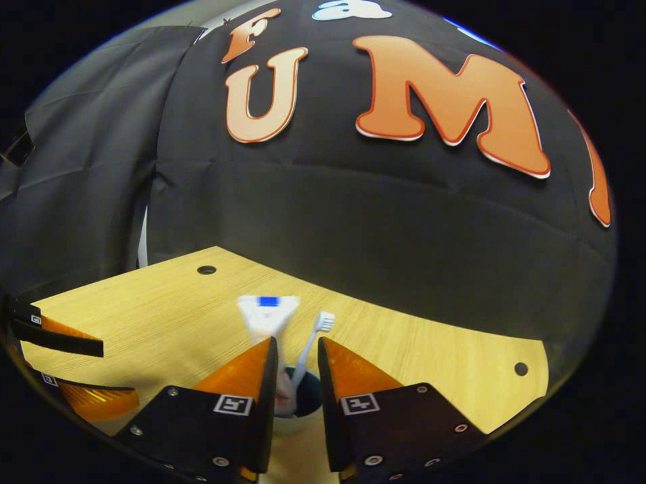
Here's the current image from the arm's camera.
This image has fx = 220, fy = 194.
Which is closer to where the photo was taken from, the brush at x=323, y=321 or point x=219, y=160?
The brush at x=323, y=321.

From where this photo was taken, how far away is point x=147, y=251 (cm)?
62.9 cm.

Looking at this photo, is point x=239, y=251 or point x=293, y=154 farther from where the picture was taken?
Point x=239, y=251.

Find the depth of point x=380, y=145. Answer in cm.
33.8 cm.

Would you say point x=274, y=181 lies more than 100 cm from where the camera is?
No.

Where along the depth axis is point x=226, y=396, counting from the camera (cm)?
6.0 cm.

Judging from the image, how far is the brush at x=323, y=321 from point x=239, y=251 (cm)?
51.9 cm.

